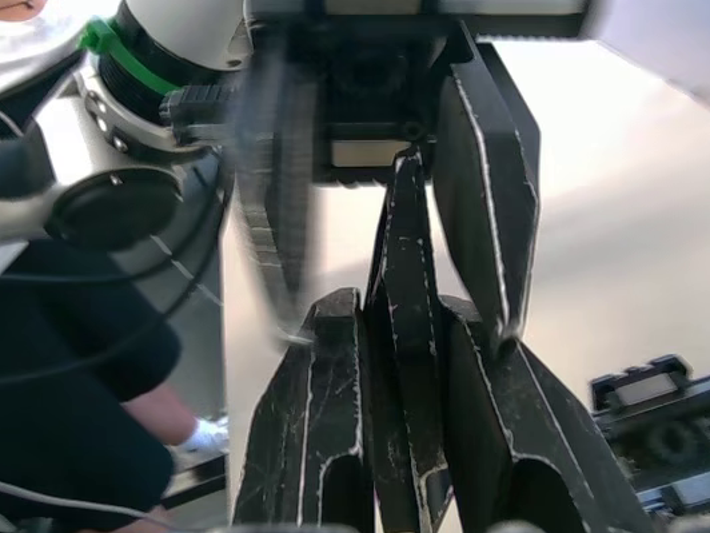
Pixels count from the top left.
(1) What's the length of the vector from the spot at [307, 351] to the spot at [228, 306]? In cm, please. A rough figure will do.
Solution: 34 centimeters.
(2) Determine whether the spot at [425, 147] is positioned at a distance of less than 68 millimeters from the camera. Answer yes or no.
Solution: No.
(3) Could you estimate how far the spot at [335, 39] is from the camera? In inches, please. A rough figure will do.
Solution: 4 inches.
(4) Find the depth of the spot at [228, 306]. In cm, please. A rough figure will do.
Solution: 40 centimeters.
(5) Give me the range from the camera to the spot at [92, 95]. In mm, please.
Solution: 232 millimeters.
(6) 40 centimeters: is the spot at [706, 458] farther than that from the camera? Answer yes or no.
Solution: No.
